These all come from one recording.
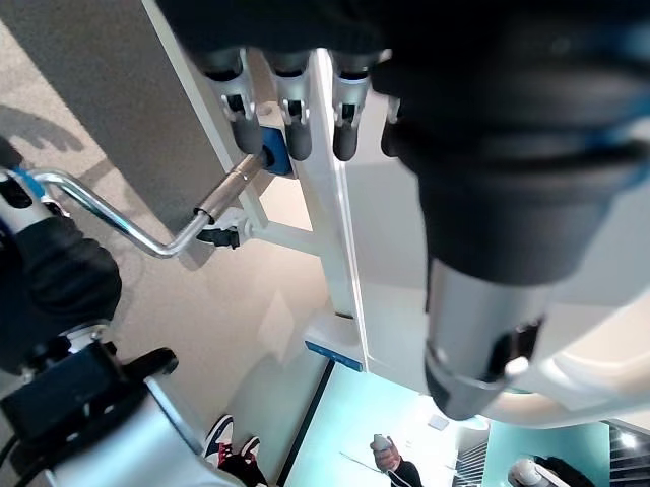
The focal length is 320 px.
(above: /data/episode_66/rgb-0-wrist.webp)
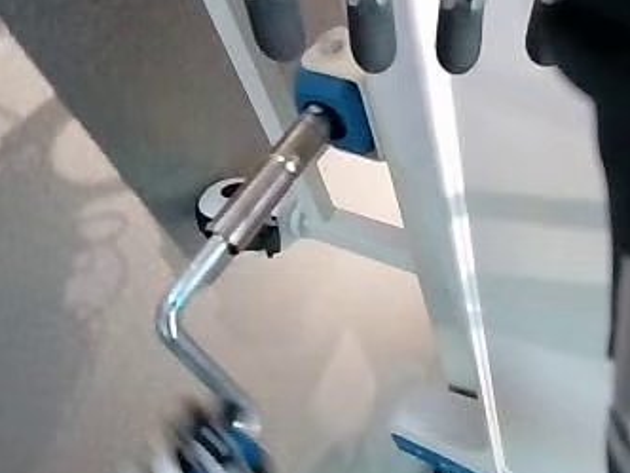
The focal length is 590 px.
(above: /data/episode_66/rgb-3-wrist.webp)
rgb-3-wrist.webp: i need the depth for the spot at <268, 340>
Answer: 87.0 centimetres
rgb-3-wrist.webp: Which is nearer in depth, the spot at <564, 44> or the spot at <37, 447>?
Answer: the spot at <564, 44>
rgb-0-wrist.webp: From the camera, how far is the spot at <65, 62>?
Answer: 41.5 centimetres
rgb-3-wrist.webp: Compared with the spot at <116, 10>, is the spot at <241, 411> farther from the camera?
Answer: no
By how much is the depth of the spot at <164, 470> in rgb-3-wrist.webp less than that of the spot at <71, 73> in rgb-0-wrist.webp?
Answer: 7.0 centimetres
